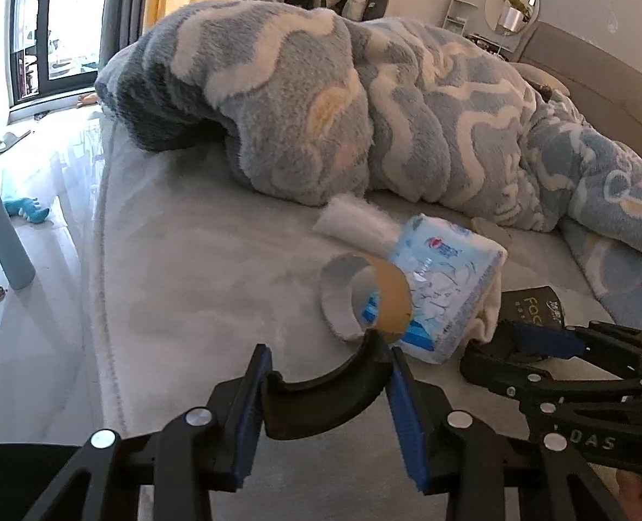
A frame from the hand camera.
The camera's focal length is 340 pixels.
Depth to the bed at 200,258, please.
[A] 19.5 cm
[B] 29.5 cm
A

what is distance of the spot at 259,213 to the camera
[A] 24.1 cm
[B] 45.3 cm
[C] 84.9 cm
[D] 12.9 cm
A

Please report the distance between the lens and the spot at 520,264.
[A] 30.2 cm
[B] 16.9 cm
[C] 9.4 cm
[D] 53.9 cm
A

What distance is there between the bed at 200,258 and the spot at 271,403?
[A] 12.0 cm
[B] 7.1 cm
A

